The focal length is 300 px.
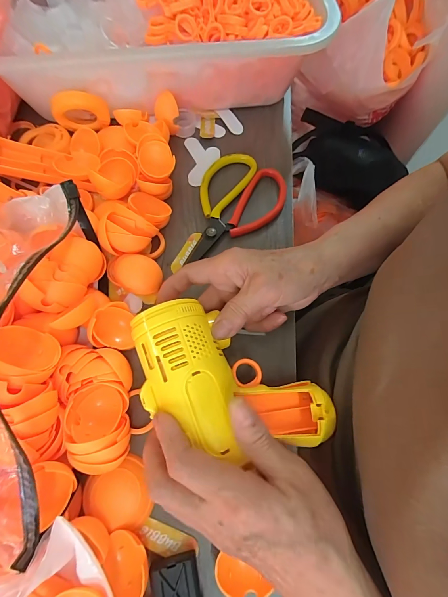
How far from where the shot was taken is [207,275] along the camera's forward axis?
0.240 m

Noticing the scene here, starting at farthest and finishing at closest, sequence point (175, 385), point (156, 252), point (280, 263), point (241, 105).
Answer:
point (241, 105) > point (156, 252) > point (280, 263) > point (175, 385)

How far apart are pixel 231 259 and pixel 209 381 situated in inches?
3.67

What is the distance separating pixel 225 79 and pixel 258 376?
0.312 meters

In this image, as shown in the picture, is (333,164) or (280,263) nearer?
(280,263)

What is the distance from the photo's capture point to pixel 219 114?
1.205 ft

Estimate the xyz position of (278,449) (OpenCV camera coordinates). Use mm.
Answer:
(33, 90, 179)

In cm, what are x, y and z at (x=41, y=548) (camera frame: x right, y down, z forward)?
(-11.1, 15.1, 18.2)

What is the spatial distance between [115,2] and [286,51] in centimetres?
20.6

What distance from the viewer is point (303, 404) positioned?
0.245 m

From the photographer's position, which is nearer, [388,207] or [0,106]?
[388,207]

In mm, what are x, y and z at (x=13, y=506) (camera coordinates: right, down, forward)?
(-126, 124, 180)

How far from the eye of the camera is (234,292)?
0.827 feet

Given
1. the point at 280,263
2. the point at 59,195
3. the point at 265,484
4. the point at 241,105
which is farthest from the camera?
the point at 241,105

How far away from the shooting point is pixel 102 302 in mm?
268

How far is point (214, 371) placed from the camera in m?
0.211

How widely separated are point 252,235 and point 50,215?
0.187 metres

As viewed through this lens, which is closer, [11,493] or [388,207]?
[11,493]

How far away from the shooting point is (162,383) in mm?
207

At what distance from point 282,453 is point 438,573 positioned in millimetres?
80

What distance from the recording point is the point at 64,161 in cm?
30.9

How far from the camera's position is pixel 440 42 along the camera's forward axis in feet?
1.552
